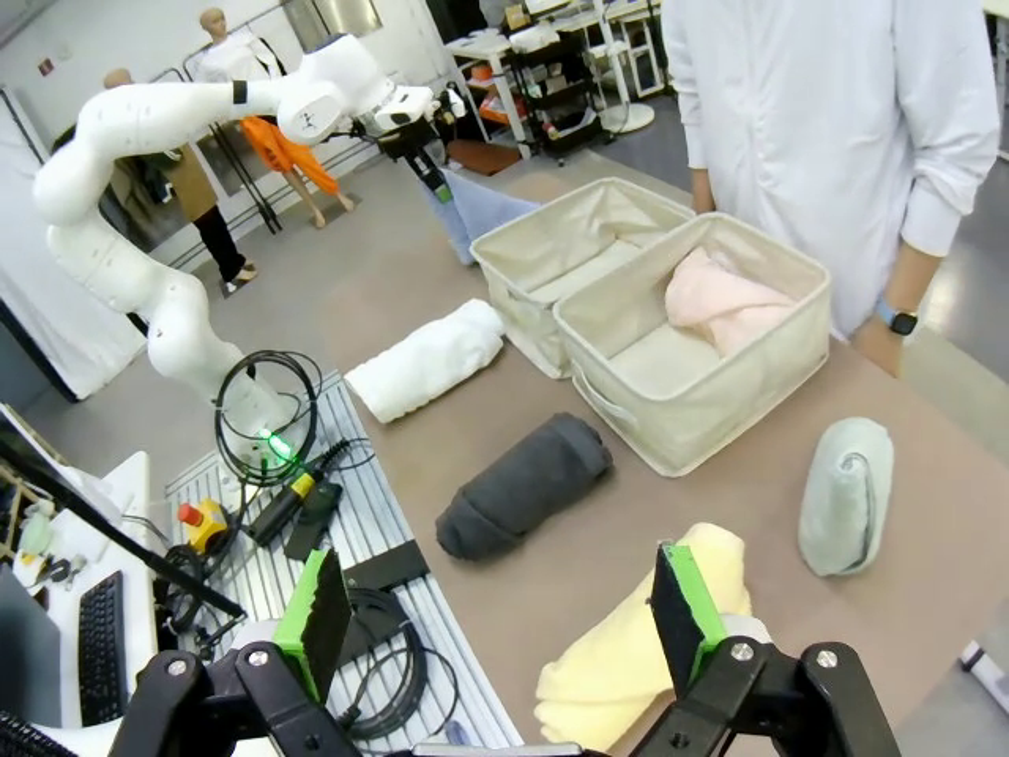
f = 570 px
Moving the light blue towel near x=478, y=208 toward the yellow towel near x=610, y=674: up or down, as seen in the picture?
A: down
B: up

A

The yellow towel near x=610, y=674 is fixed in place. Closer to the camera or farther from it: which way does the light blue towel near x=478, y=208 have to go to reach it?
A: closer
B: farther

A

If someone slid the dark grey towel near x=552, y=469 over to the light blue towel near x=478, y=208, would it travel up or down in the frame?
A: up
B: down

A

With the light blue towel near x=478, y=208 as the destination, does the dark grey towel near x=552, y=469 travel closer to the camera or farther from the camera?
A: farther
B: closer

A

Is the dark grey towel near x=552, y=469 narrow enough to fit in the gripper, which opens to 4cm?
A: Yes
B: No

B

